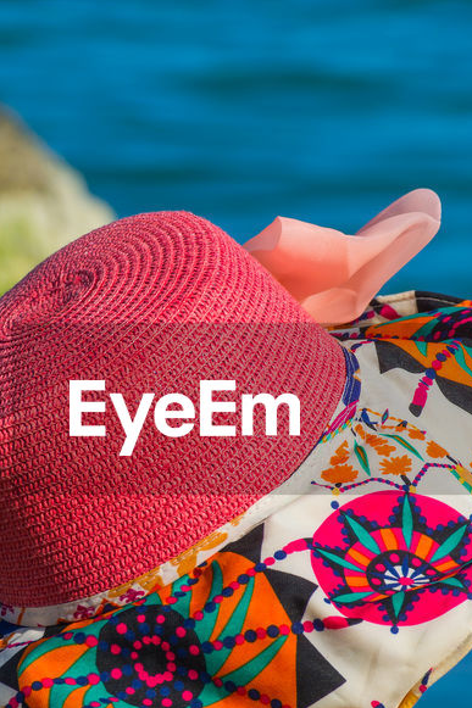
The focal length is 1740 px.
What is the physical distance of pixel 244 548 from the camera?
140 cm

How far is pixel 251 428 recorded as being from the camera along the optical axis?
1.40 metres

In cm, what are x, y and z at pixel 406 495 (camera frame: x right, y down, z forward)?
(14, 12, 144)

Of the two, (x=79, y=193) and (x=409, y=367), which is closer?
(x=409, y=367)

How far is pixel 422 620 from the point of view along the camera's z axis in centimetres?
140

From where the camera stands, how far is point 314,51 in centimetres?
1946

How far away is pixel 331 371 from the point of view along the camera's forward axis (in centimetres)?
148

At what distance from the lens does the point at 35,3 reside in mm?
22271

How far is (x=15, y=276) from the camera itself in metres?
9.14

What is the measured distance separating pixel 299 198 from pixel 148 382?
509 inches

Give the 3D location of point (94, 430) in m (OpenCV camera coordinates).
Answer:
(-0.12, 0.06, 1.41)

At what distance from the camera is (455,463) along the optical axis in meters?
1.51

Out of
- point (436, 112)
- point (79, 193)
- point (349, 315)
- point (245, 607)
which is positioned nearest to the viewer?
point (245, 607)

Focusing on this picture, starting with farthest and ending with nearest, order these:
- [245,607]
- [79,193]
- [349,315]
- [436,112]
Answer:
1. [436,112]
2. [79,193]
3. [349,315]
4. [245,607]

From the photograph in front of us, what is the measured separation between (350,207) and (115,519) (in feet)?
40.6

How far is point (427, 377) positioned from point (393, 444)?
117 millimetres

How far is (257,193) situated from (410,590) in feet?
43.0

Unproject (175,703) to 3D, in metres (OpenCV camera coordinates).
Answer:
(-0.05, 0.28, 1.39)

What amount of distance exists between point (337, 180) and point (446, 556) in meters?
13.3

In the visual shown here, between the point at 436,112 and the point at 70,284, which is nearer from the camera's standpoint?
the point at 70,284

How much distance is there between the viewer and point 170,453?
1.40 metres

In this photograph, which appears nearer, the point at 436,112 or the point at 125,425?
the point at 125,425

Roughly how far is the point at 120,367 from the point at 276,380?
0.42 feet
